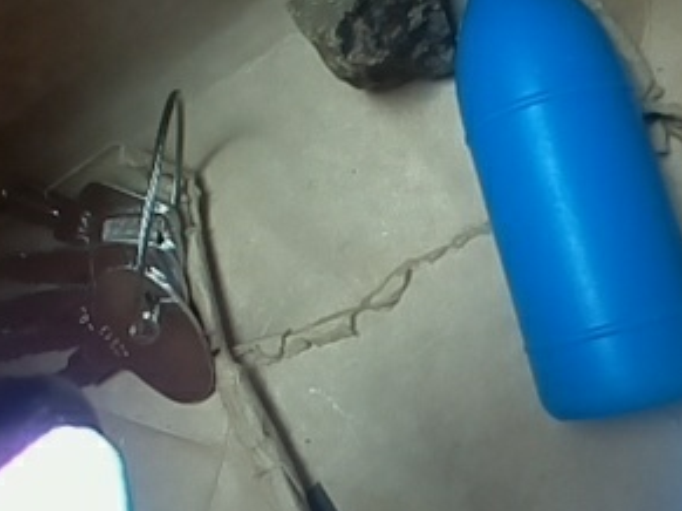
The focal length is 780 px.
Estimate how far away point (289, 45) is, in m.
0.18
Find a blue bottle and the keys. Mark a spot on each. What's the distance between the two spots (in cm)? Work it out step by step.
Blue bottle: at (570, 172), depth ~ 13.3 cm
Keys: at (116, 287), depth ~ 17.1 cm
Gap in the image plane ~ 9.5 cm
Depth gap = 17.1 - 13.3 = 3.8 cm
Straight-line distance = sqrt(gap in the image plane**2 + depth gap**2) = sqrt(9.5**2 + 3.8**2) = 10.2 cm
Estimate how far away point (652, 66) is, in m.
0.15
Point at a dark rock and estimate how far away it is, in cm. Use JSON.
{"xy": [373, 10], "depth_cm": 14.4}
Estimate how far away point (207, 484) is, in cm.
16.0
